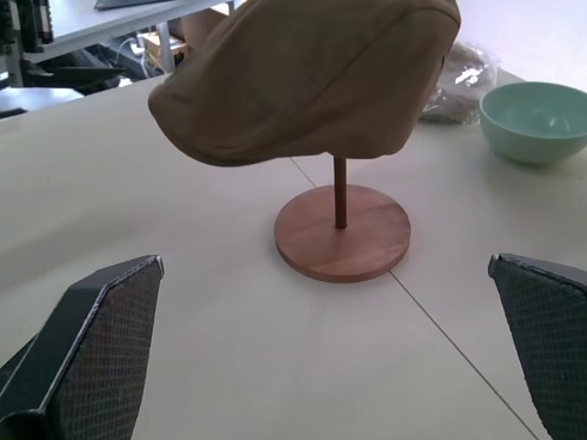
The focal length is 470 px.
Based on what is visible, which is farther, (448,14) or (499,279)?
(448,14)

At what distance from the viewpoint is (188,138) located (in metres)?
0.371

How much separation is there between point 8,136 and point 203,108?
534mm

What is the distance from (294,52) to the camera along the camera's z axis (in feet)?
1.053

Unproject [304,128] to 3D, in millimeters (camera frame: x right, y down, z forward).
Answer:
(7, -64, 339)

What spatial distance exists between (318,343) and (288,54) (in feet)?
0.762

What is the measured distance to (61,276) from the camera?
0.477 m

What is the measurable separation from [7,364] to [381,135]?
309mm

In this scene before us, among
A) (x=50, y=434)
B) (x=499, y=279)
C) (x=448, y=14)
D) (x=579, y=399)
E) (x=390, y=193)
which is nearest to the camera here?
(x=50, y=434)

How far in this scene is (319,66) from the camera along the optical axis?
0.317 meters

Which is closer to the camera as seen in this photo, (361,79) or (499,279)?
(499,279)

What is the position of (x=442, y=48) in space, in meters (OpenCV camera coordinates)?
(0.096, -0.110, 0.315)

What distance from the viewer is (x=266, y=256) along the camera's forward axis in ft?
1.594

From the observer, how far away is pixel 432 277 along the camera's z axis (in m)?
0.454

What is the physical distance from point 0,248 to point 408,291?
1.477 feet

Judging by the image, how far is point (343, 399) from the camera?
14.25 inches

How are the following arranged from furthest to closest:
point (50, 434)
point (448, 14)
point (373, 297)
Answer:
point (373, 297) > point (448, 14) > point (50, 434)

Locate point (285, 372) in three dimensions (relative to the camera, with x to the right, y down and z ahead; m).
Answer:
(-0.007, 0.125, 0.382)

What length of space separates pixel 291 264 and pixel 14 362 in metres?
0.409

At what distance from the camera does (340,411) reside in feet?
1.161

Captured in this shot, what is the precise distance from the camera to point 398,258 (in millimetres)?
466

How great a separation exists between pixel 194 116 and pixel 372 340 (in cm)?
23.5
